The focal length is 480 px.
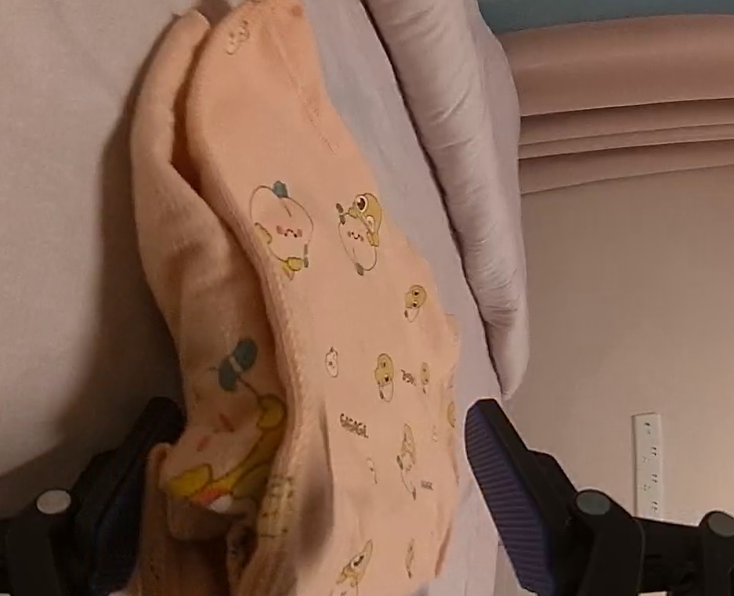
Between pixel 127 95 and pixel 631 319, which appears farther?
pixel 631 319

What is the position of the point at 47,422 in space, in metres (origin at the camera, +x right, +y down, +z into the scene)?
(-0.077, 0.031, 0.097)

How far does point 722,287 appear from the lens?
3.673ft

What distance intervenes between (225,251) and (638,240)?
1379 mm

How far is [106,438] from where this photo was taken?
0.374 ft

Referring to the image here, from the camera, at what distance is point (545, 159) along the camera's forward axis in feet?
4.042

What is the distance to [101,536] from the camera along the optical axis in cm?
7.1

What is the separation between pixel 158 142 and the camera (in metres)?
0.114

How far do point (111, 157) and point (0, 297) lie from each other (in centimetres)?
5.4

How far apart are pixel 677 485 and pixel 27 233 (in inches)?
55.80

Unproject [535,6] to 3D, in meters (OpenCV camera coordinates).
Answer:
(0.356, -0.583, 0.815)

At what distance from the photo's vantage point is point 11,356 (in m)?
0.090

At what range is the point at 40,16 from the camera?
0.092 metres

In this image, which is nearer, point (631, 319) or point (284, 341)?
point (284, 341)

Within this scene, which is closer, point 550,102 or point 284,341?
point 284,341

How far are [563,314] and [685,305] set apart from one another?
0.370 meters

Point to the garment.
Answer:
(297,318)

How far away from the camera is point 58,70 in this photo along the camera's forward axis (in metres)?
0.101
